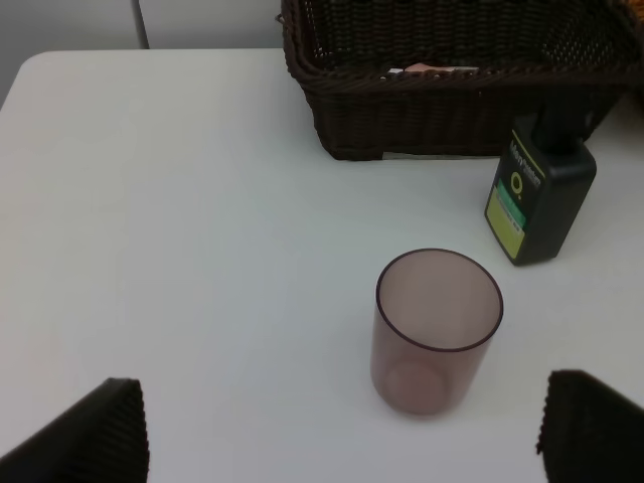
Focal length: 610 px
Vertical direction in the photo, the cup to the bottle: up.
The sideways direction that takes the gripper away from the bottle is left.
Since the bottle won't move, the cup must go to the right in the image to meet it.
